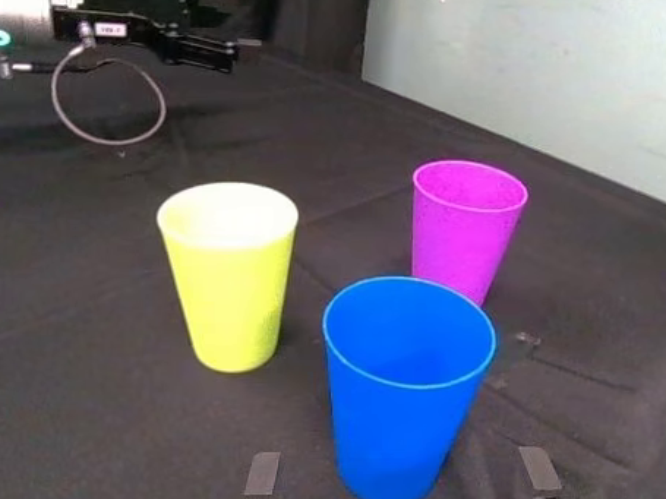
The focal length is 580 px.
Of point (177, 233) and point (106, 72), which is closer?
point (177, 233)

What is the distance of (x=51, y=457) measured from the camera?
249 millimetres

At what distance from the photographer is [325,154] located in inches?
21.81

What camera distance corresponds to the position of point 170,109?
62.7cm

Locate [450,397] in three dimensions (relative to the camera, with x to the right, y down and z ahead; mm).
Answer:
(40, 50, 191)

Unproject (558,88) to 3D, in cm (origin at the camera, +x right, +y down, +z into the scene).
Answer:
(32.9, -23.5, 83.7)

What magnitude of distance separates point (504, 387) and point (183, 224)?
0.185 m

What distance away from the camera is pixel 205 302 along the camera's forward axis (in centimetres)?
26.8

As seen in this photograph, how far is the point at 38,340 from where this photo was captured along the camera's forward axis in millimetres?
312

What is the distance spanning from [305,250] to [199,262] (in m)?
0.158

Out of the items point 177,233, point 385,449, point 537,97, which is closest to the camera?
point 385,449

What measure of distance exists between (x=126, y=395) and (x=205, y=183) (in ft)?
0.782

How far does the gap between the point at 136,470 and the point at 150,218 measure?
8.79 inches

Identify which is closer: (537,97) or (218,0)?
(218,0)

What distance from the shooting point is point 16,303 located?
0.337 m

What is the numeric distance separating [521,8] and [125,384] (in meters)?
0.800

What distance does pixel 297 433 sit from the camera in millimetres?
267

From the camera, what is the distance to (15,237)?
0.396 meters

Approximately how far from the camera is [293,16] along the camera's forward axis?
1000 millimetres

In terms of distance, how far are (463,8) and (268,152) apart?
553mm

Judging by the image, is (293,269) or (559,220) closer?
(293,269)

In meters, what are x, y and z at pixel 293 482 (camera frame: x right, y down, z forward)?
(-0.017, 0.101, 0.244)

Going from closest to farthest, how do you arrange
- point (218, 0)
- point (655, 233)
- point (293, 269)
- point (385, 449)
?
point (385, 449)
point (293, 269)
point (655, 233)
point (218, 0)
